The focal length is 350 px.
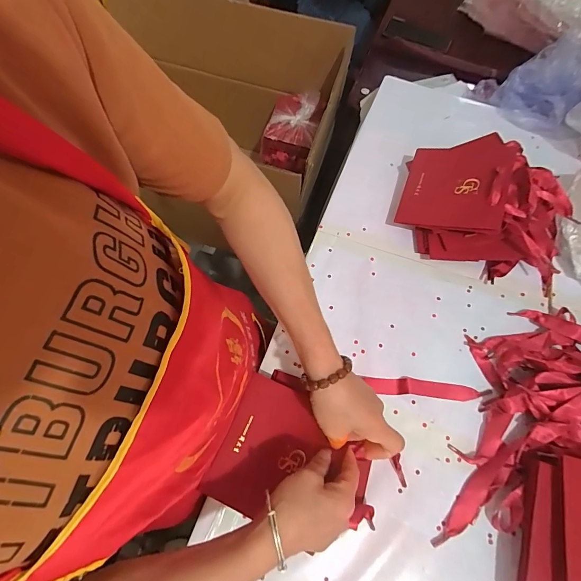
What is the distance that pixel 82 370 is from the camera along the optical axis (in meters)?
0.157

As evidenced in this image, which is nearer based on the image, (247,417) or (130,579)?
(130,579)

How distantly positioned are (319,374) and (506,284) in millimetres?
369

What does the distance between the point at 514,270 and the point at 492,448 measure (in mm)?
264

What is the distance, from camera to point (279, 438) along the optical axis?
397mm

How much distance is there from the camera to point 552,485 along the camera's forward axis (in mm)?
380

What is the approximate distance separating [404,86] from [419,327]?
51.3 cm

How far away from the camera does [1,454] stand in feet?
0.454

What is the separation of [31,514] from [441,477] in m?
0.419

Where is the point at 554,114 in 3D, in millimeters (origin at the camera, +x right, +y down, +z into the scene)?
(472, -316, 620)

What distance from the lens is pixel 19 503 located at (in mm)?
140

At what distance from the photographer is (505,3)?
2.753 ft

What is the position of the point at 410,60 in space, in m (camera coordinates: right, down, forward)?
(0.274, -0.525, 0.790)

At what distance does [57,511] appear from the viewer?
151mm

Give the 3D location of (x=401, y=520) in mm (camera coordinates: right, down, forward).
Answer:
(128, 265, 398)

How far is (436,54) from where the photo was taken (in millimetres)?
809

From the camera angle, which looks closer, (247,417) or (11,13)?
(11,13)

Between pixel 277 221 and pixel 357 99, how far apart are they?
61.5cm

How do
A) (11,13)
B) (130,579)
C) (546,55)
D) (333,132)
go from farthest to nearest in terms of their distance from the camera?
(333,132)
(546,55)
(130,579)
(11,13)

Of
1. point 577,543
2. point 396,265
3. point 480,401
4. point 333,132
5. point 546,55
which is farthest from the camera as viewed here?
point 333,132

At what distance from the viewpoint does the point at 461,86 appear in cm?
74.8

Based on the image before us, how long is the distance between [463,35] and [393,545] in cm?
118.4

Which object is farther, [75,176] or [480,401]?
[480,401]
